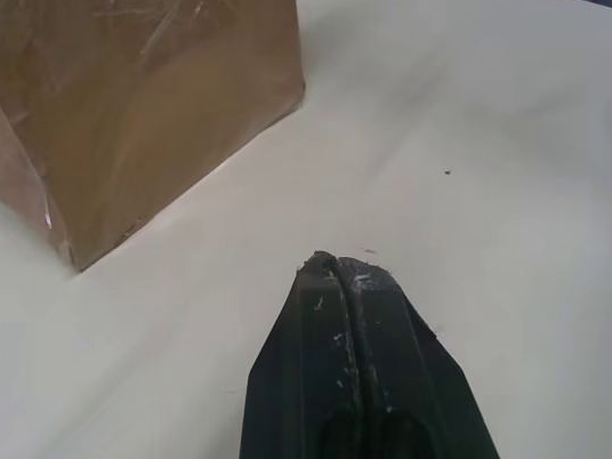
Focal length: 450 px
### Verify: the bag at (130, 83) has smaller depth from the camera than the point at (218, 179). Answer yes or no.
yes

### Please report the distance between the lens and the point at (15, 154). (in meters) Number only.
0.195

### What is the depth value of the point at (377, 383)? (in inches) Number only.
2.4

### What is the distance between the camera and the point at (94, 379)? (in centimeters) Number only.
19.4

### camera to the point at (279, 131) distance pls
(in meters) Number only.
0.319

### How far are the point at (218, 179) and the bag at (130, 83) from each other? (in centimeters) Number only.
8.7

